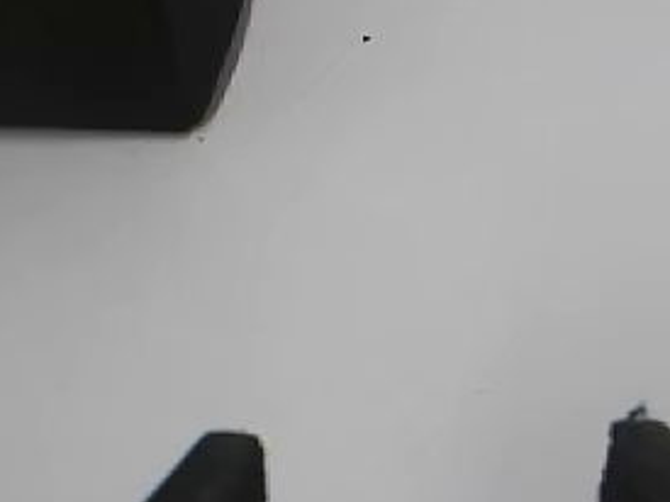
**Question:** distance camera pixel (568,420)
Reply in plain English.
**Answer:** About 368 mm.

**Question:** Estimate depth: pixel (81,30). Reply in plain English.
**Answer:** It's about 422 mm away.

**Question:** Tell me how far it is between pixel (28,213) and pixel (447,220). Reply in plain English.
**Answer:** 147 mm

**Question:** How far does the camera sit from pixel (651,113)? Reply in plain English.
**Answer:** Somewhere near 436 mm.

